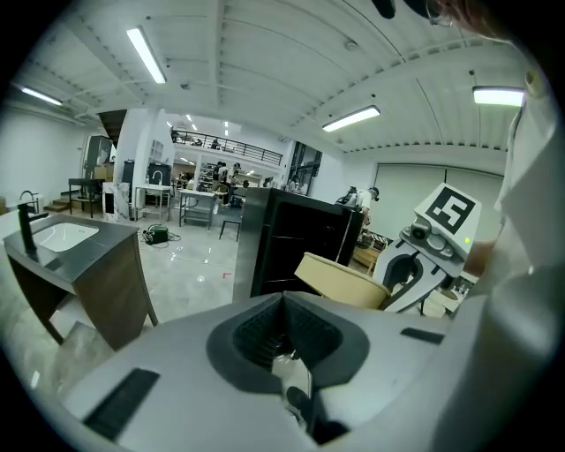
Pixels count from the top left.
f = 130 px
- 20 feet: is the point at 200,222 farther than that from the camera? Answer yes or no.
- no
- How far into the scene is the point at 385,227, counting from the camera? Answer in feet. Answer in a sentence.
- From the viewpoint of this photo, the point at 385,227 is 9.4 feet away.
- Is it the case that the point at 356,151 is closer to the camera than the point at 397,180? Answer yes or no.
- no
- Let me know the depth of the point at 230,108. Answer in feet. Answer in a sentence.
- The z-distance from the camera to the point at 230,108 is 7.8 feet.
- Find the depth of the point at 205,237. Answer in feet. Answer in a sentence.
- From where the picture was taken, the point at 205,237 is about 7.9 feet away.
